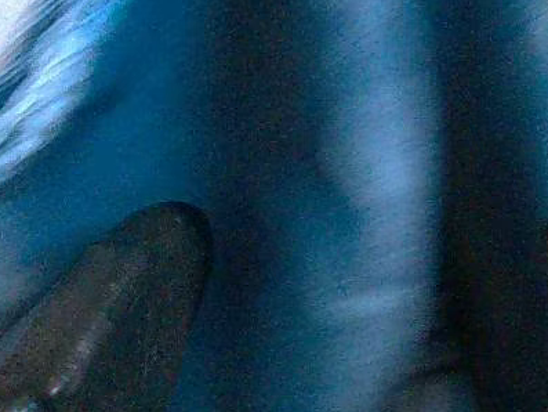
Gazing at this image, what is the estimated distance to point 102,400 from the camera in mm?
66

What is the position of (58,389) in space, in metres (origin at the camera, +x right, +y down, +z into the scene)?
(-0.021, 0.018, 0.060)

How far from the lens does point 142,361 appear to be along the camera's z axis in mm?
76

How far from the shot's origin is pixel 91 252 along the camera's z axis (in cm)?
7.8

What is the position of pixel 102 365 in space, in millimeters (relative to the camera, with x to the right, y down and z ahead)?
(-19, 18, 65)

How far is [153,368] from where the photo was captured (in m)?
0.079

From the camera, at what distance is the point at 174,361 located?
87 mm

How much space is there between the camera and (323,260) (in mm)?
94

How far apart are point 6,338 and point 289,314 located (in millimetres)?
44

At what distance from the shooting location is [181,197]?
0.349 ft

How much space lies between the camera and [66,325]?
0.215 feet

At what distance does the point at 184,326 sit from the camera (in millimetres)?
90

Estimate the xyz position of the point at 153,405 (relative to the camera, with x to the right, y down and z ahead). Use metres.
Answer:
(-0.016, 0.027, 0.079)

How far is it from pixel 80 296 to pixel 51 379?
12mm
